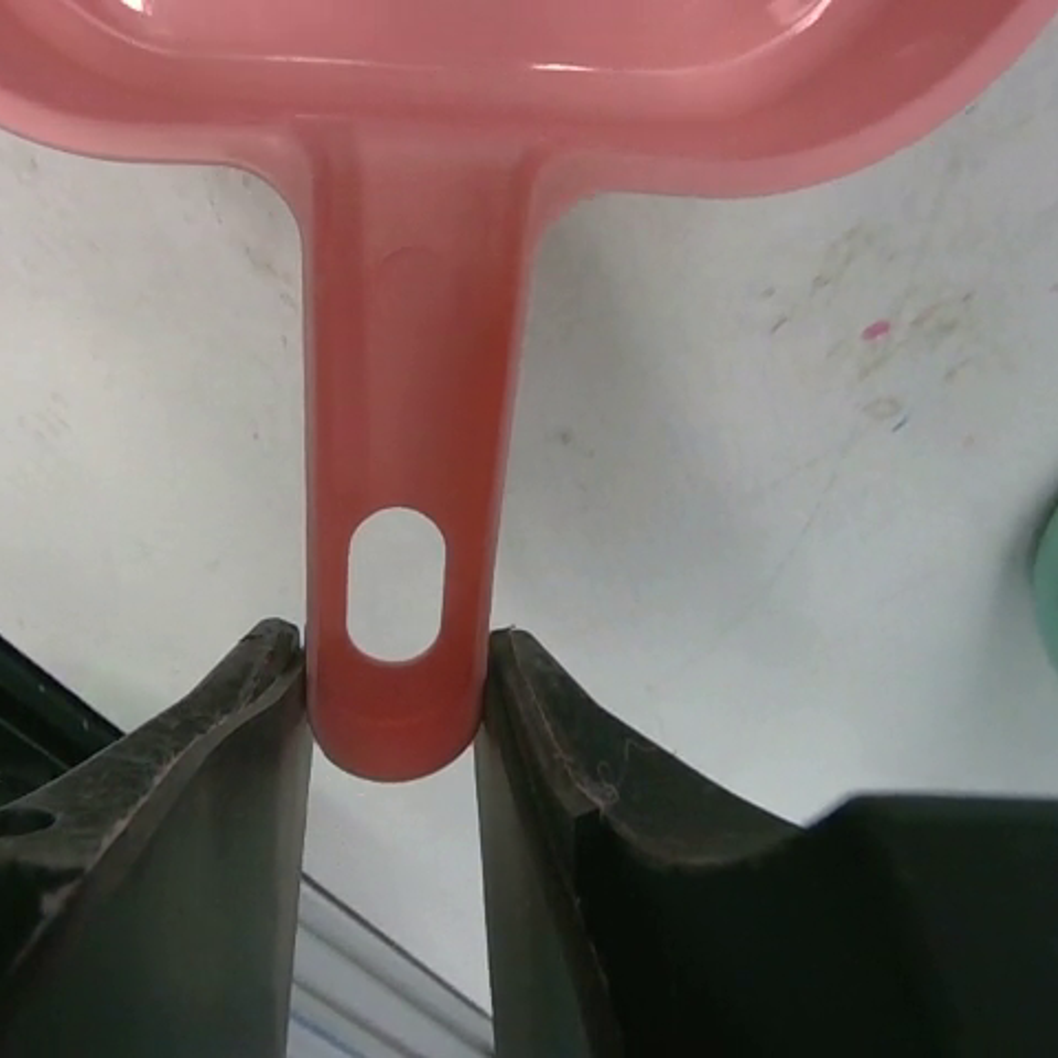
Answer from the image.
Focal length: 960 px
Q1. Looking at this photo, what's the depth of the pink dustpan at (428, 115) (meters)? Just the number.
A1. 0.116

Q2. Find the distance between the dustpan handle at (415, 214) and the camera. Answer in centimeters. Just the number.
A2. 10.8

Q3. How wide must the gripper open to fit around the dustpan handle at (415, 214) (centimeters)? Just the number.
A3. 2.4

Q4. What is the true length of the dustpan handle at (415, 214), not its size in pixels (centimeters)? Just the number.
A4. 8.3

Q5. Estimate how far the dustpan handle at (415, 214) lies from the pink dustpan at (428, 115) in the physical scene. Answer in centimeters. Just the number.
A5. 1.6

